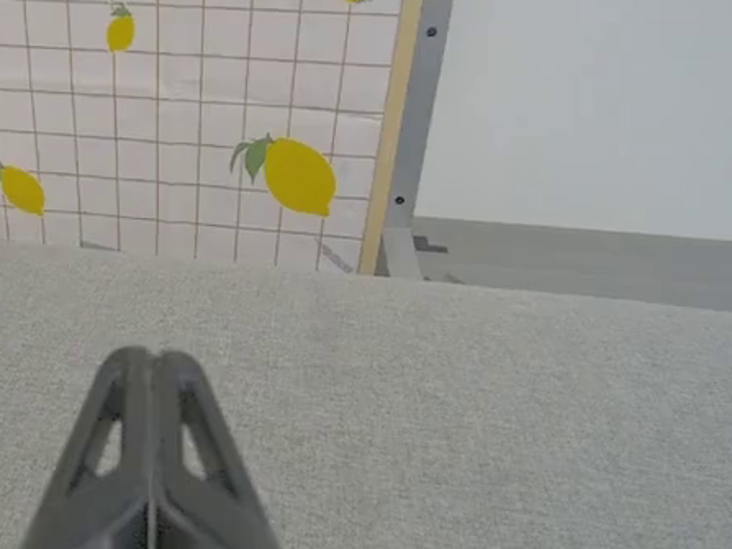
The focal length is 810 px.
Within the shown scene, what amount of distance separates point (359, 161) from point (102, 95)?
0.961ft

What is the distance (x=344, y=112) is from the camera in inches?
35.38

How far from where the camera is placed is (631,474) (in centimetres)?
33.6

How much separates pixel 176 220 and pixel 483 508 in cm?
71.6

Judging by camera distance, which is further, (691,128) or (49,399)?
(691,128)

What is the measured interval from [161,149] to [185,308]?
56.4 centimetres

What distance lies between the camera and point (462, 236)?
1.171 metres

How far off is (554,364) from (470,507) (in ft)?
0.369

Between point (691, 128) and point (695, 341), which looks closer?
point (695, 341)

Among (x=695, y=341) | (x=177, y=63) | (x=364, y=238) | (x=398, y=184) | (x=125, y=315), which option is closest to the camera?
(x=125, y=315)

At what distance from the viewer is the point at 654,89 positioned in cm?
107.6

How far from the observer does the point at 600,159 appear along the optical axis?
3.672 ft

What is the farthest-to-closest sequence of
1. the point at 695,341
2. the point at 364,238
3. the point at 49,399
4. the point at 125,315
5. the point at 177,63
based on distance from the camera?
the point at 364,238
the point at 177,63
the point at 695,341
the point at 125,315
the point at 49,399

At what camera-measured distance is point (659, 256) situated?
3.907 ft

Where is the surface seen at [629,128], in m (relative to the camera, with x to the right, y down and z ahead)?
(0.302, -0.172, 1.101)

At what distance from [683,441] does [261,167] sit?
638 mm

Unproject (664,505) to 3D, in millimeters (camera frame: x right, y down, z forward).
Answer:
(101, 82, 324)

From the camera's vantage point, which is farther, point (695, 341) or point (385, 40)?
point (385, 40)

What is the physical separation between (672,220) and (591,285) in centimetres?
12.3

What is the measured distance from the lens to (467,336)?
0.409 metres

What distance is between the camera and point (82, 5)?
0.826m

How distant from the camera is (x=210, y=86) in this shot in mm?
876

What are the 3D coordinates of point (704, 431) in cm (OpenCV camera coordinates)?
(12.9, 6.3, 36.9)
